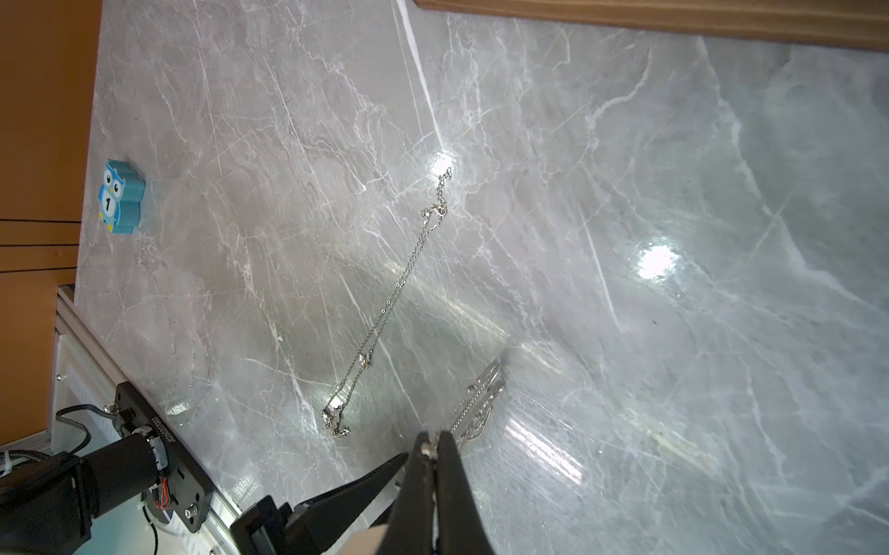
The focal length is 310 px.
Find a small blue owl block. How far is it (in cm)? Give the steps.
Position in the image: (122, 189)
Opposite edges: (114, 233), (125, 162)
Span in pixels = √((125 - 114)² + (233 - 162)²) = 72 px
Real span ≈ 7.9 cm
Depth = focal length × real span / span in pixels = 310 × 7.9 / 72 = 34.0 cm
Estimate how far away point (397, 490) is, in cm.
23.9
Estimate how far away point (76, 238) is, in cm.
47.9
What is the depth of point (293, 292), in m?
0.275
